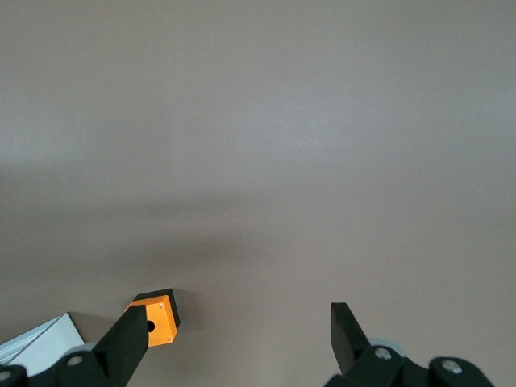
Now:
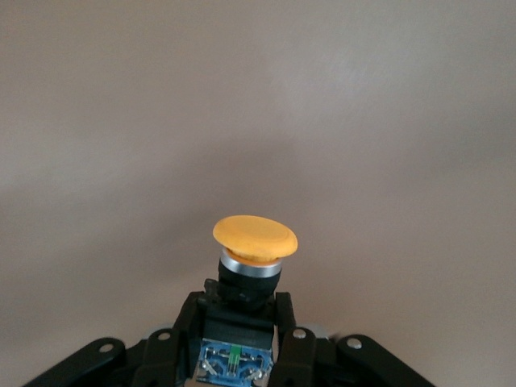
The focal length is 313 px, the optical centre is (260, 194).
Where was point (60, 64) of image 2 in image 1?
[32, 43]
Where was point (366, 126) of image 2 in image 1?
[224, 142]
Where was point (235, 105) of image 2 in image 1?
[144, 105]
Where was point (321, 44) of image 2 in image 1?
[206, 84]
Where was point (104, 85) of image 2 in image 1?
[59, 66]
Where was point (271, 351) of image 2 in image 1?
moved
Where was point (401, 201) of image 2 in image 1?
[237, 197]
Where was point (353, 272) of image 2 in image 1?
[196, 239]
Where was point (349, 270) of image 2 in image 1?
[194, 237]
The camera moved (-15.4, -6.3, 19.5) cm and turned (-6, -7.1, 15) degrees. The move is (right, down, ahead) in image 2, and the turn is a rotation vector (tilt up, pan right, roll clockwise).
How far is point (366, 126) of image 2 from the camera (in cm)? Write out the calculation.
In image 1: (224, 142)
Lens distortion: small
Corrected for the turn = (224, 142) rotated by (6, 7.1, -15) degrees = (246, 115)
Disparity in x = 246 - 366 = -120 px
Pixels from centre = 246 - 260 = -14 px
Depth = (focal length · move right - pixels from centre · move ahead) / disparity = (313 · (-15.4) - (-14) · 19.5) / (-120) = (-4820.2 - (-273)) / (-120) = -4547.2 / (-120) = 37.9 cm
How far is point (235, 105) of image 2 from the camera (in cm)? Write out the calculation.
In image 1: (144, 105)
Lens distortion: small
Corrected for the turn = (144, 105) rotated by (6, 7.1, -15) degrees = (160, 102)
Disparity in x = 160 - 235 = -75 px
Pixels from centre = 160 - 260 = -100 px
Depth = (focal length · move right - pixels from centre · move ahead) / disparity = (313 · (-15.4) - (-100) · 19.5) / (-75) = (-4820.2 - (-1950)) / (-75) = -2870.2 / (-75) = 38.3 cm
